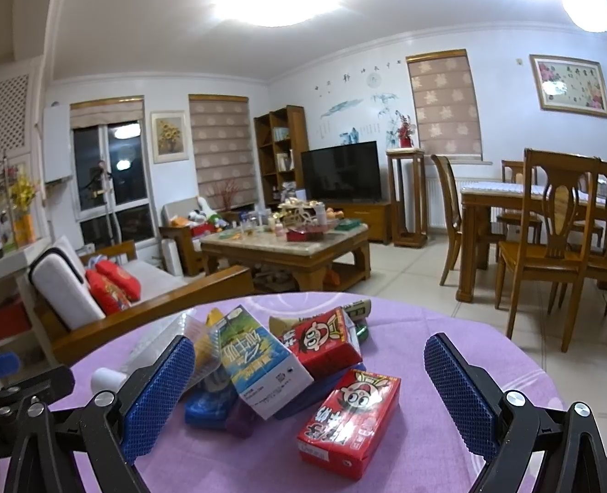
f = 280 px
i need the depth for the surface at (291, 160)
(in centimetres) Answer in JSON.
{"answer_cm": 423.5}

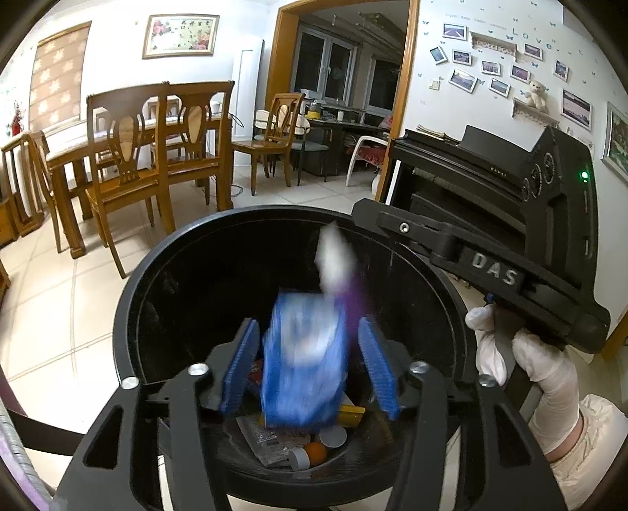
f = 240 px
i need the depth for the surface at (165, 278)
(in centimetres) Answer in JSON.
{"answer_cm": 20.4}

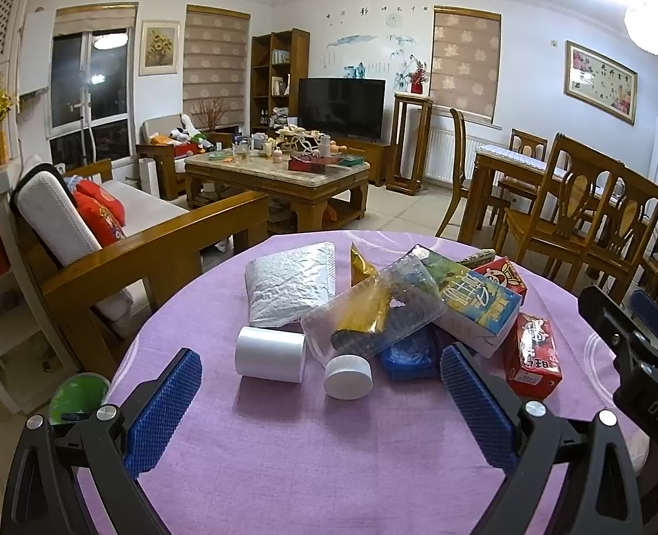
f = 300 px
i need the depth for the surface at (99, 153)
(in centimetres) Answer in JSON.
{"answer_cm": 248.4}

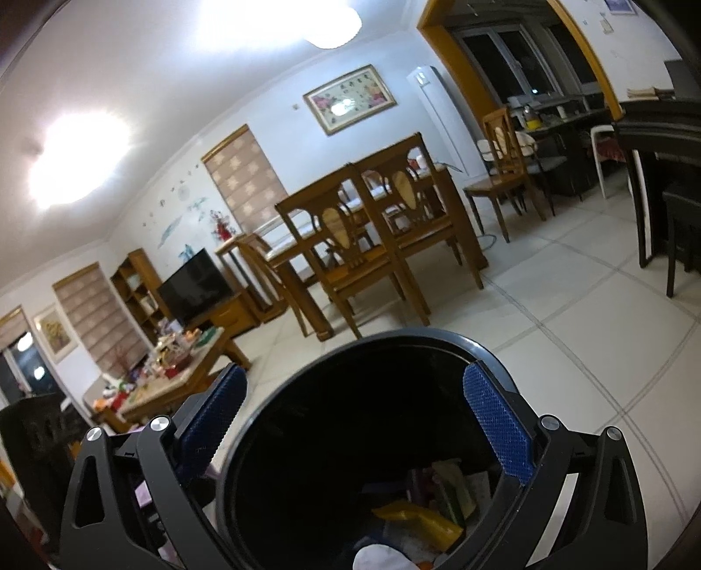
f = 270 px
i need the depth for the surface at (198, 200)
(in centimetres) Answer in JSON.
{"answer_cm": 327.4}

